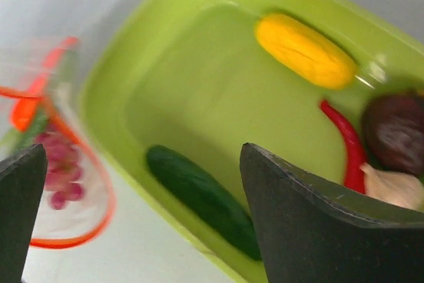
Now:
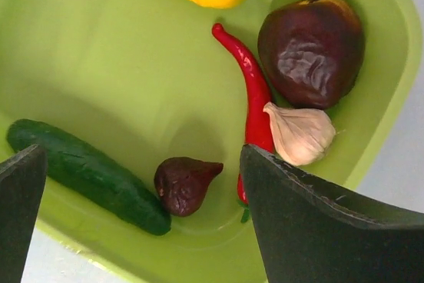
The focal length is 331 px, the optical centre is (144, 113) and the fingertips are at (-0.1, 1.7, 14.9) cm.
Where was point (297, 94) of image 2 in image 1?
[394, 161]
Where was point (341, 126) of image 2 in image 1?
out of view
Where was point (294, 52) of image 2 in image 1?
[395, 127]
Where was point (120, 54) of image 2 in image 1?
[241, 110]
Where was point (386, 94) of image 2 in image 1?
out of view
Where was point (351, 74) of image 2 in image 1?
out of view
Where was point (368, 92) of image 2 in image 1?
out of view
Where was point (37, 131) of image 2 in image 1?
[172, 155]
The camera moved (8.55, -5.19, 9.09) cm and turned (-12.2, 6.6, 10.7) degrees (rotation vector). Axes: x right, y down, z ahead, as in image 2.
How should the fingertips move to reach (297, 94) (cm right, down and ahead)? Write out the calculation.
Match in image 1: (394, 161)
Lens distortion: small
Corrected for the turn = (394, 161) rotated by (12.2, -6.6, -10.7) degrees = (338, 49)
Shift in y = 49 − 94 = -45 px
Pixels from centre = 49 − 113 = -64 px
Depth = (focal length × move down − pixels from centre × move ahead) / shift = (331 × (-5.19) − (-64) × 9.09) / (-45) = (-1717.89 − (-581.76)) / (-45) = -1136.13 / (-45) = 25.2 cm
Right of the camera = (x − centre x) × depth / focal length = (297 − 144) × 25.2 / 331 = 11.6 cm
Down from the camera = (y − centre y) × depth / focal length = (94 − 113) × 25.2 / 331 = -1.4 cm
From the fingertips = (right, down, depth) − fingertips = (11.6, -1.4, 25.2) − (-0.1, 1.7, 14.9) = (11.7, -3.1, 10.3) cm
Between the fingers? no
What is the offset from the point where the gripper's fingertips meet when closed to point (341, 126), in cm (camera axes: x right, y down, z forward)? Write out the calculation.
Match in image 1: out of view, so can't triangulate
Estimated depth ≈ 24.6 cm
Right of the camera ≈ 14.8 cm
Down from the camera ≈ 1.0 cm
From the fingertips = (right, down, depth) − fingertips = (14.8, 1.0, 24.6) − (-0.1, 1.7, 14.9) = (14.9, -0.7, 9.7) cm
Between the fingers? no
